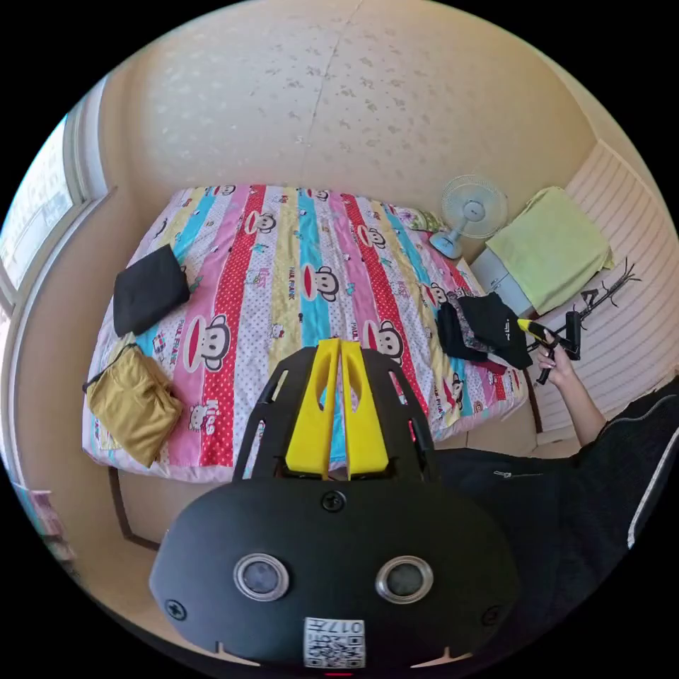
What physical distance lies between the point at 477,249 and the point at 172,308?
7.989ft

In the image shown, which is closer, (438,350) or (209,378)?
(209,378)

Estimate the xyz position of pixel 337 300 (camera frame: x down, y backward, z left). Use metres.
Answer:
(-0.172, -0.736, 0.017)

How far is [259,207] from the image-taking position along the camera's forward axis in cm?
87.2

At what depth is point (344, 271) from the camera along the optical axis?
0.814 metres

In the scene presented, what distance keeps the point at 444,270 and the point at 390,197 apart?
27.46 inches

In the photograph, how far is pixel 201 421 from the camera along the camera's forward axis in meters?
0.445

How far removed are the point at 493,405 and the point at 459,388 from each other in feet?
0.780

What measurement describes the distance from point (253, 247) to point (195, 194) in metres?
0.757

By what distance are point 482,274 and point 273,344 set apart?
6.855 feet

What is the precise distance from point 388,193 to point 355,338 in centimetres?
120.9

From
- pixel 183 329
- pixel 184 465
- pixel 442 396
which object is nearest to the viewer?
pixel 184 465

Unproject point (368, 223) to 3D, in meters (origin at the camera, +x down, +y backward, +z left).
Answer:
(-0.738, -1.055, -0.158)

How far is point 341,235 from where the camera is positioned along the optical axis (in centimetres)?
94.3

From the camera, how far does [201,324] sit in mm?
558

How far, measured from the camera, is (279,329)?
0.623m

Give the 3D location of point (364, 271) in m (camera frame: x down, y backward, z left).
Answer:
(-0.335, -0.853, -0.102)

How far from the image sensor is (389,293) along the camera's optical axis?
0.830 metres

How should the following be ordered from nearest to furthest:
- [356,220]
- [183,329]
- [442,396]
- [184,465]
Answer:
1. [184,465]
2. [183,329]
3. [442,396]
4. [356,220]

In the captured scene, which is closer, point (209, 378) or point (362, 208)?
point (209, 378)

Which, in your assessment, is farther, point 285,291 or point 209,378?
point 285,291

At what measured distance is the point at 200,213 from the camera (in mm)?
763

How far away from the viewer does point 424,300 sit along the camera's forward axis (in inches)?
34.44
